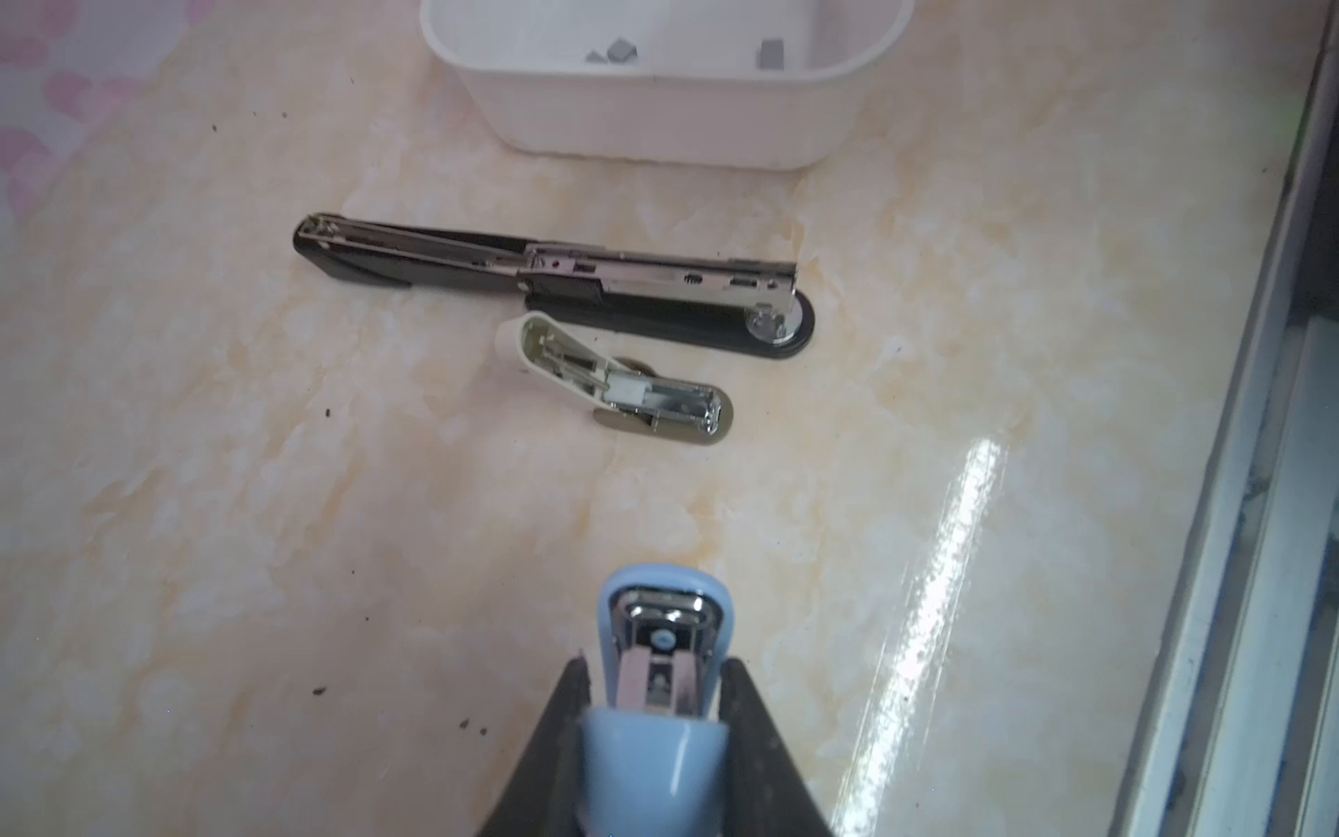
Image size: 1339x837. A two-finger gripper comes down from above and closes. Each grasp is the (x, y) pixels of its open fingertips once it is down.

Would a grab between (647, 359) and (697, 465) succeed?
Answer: No

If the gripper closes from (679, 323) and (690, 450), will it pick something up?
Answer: No

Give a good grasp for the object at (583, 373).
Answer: [[557, 436], [603, 312]]

